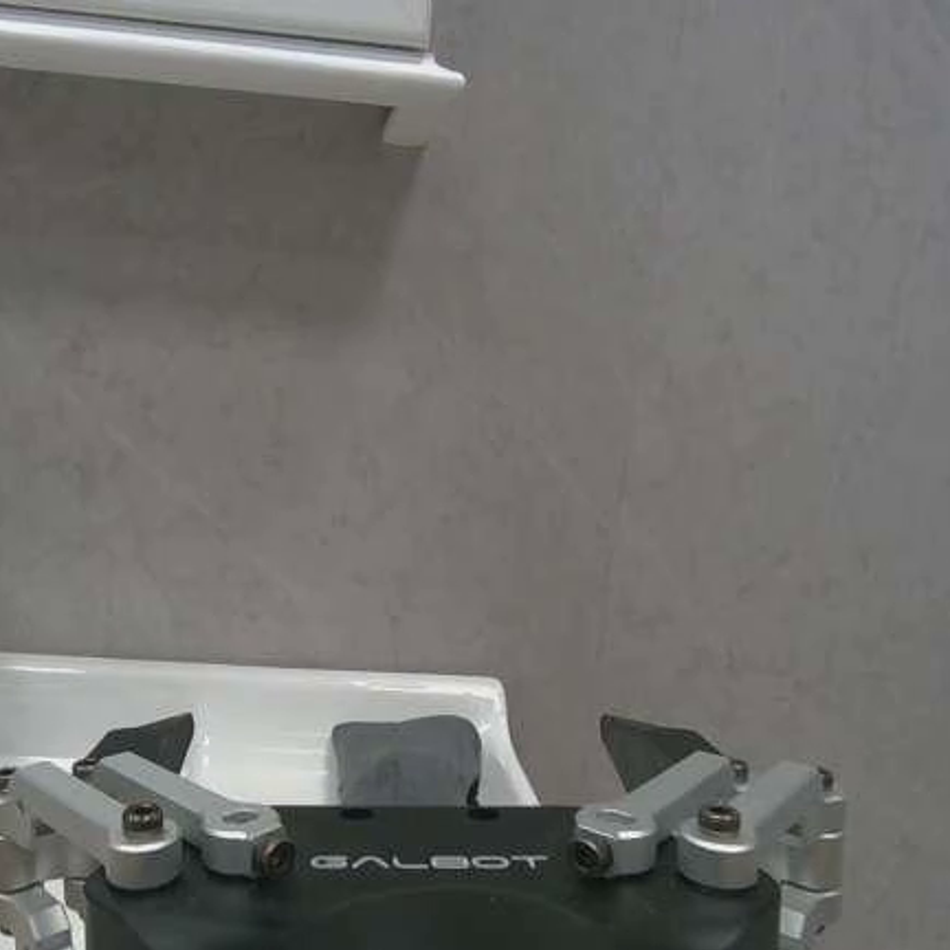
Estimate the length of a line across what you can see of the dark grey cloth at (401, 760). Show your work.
Real size ~ 9.1 cm
Endpoints: (337, 762), (480, 759)
Apparent size = sqrt((480 - 337)**2 + (762 - 759)**2) = 143 px
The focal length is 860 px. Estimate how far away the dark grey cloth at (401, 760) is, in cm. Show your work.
Depth = focal length * real size / apparent size = 860 * 9.1 / 143 = 54.7 cm
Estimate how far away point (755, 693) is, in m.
0.660
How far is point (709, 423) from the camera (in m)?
0.610
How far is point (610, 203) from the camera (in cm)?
57.2
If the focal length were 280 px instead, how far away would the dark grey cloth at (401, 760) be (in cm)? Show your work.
Depth = focal length * real size / apparent size = 280 * 9.1 / 143 = 17.8 cm
